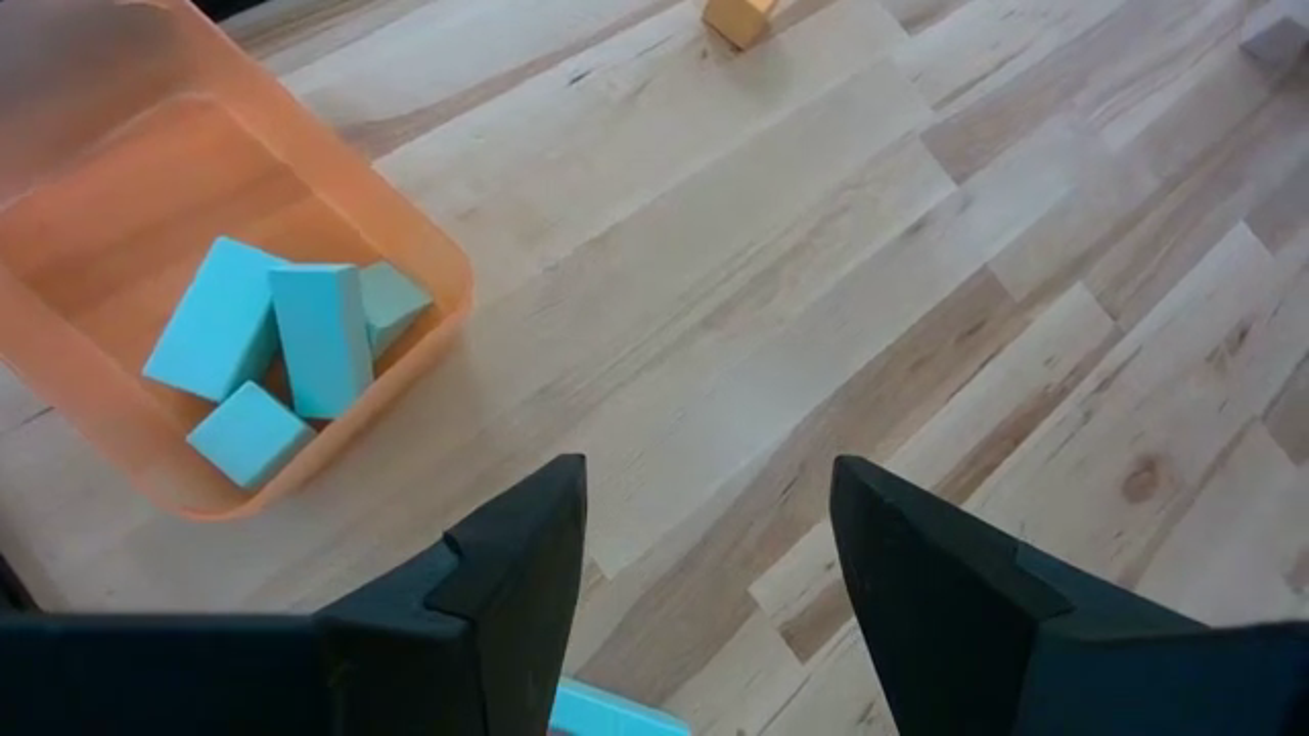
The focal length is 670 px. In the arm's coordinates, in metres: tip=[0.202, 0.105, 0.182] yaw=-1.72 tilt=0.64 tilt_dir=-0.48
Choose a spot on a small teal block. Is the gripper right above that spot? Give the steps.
Small teal block: at (252, 432)
Where the gripper would land: (582, 524)
Offset right in the image ≈ -0.128 m
Offset up in the image ≈ 0.032 m
Image right, in the arm's axes = (cos(yaw), sin(yaw)) = (cos(-1.72), sin(-1.72)) = (-0.149, -0.989)
Image up, in the arm's axes = (-sin(yaw), cos(yaw)) = (0.989, -0.149)
Move = offset right × image right + offset up × image up = -0.128 × (-0.149, -0.989) + 0.032 × (0.989, -0.149) = (0.051, 0.122) m
New position = tip + move = (0.202, 0.105) + (0.051, 0.122) = (0.253, 0.227) m
Length of the move = √(0.051² + 0.122²) = 0.132 m
Lined up (within 0.02 m)? 0.132 ≥ 0.02, so no
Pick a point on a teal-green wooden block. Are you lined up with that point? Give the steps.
Teal-green wooden block: at (397, 299)
Where the gripper would land: (582, 524)
Offset right in the image ≈ -0.084 m
Offset up in the image ≈ 0.094 m
Image right, in the arm's axes = (cos(yaw), sin(yaw)) = (cos(-1.72), sin(-1.72)) = (-0.149, -0.989)
Image up, in the arm's axes = (-sin(yaw), cos(yaw)) = (0.989, -0.149)
Move = offset right × image right + offset up × image up = -0.084 × (-0.149, -0.989) + 0.094 × (0.989, -0.149) = (0.105, 0.069) m
New position = tip + move = (0.202, 0.105) + (0.105, 0.069) = (0.307, 0.174) m
Length of the move = √(0.105² + 0.069²) = 0.126 m
Lined up (within 0.02 m)? 0.126 ≥ 0.02, so no
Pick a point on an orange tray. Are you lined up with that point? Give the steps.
Orange tray: at (166, 152)
Where the gripper would land: (582, 524)
Offset right in the image ≈ -0.189 m
Offset up in the image ≈ 0.160 m
Image right, in the arm's axes = (cos(yaw), sin(yaw)) = (cos(-1.72), sin(-1.72)) = (-0.149, -0.989)
Image up, in the arm's axes = (-sin(yaw), cos(yaw)) = (0.989, -0.149)
Move = offset right × image right + offset up × image up = -0.189 × (-0.149, -0.989) + 0.160 × (0.989, -0.149) = (0.186, 0.163) m
New position = tip + move = (0.202, 0.105) + (0.186, 0.163) = (0.388, 0.268) m
Length of the move = √(0.186² + 0.163²) = 0.247 m
Lined up (within 0.02 m)? 0.247 ≥ 0.02, so no
